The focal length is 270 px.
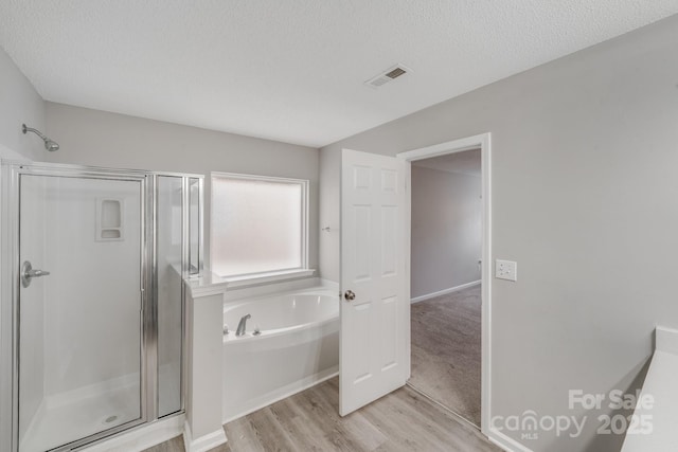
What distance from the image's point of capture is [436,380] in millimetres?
2535

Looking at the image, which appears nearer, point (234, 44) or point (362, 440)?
point (234, 44)

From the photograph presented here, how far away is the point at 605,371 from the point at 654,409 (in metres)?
0.64

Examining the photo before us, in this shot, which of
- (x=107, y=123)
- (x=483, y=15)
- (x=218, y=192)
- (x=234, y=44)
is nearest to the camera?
(x=483, y=15)

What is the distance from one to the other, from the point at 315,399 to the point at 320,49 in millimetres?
2551

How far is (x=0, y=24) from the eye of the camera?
1329 millimetres

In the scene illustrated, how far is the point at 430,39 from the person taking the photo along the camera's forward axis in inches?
56.6

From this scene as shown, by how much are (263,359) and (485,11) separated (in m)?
2.62

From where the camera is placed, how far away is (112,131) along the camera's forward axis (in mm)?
2451

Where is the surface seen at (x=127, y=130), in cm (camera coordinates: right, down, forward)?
(-195, -88, 251)

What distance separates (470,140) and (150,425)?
9.81ft

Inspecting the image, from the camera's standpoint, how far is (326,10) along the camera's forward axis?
124 centimetres

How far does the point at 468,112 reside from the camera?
2014mm

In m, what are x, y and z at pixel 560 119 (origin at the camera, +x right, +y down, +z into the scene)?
(1.28, -0.62, 1.58)

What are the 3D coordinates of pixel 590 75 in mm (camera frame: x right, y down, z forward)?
(1363, -815, 1479)

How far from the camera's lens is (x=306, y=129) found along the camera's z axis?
2967 millimetres

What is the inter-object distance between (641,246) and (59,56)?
3315 mm

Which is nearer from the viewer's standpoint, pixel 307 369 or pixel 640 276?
pixel 640 276

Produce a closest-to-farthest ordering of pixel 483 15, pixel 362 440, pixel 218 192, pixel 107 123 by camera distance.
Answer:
pixel 483 15
pixel 362 440
pixel 107 123
pixel 218 192

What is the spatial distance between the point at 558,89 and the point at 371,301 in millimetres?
1843

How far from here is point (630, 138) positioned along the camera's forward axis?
4.47 feet

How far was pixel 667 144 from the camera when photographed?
4.17ft

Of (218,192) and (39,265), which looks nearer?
(39,265)
